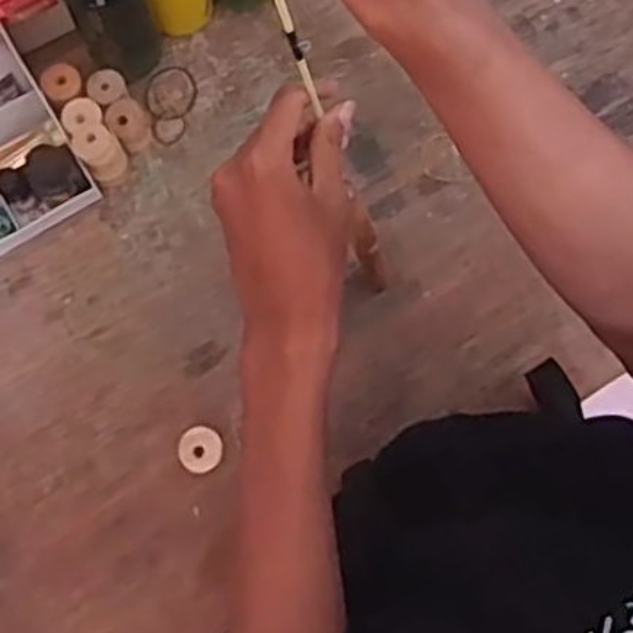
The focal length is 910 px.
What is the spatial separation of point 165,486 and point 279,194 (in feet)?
1.110

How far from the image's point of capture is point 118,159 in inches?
28.94

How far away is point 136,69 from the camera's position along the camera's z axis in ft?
2.407

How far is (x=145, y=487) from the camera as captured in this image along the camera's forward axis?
72.9 centimetres

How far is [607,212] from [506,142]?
6.0 cm

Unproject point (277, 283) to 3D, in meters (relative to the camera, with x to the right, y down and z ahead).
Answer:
(-0.020, -0.019, 0.476)

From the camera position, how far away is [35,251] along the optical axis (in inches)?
29.65

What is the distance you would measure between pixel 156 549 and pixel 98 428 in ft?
0.329

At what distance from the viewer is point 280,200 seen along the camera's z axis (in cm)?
46.6

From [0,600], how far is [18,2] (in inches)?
17.49

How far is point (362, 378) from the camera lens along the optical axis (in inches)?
29.44

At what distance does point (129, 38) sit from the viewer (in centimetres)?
69.3

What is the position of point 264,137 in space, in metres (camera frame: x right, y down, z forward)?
(-0.027, -0.094, 0.463)

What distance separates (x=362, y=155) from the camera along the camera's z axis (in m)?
0.766

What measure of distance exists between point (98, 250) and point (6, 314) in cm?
8.8

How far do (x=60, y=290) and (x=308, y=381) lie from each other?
350 mm

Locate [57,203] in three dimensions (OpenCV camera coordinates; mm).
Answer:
(-213, -95, 739)

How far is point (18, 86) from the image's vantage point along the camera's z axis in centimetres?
69.1
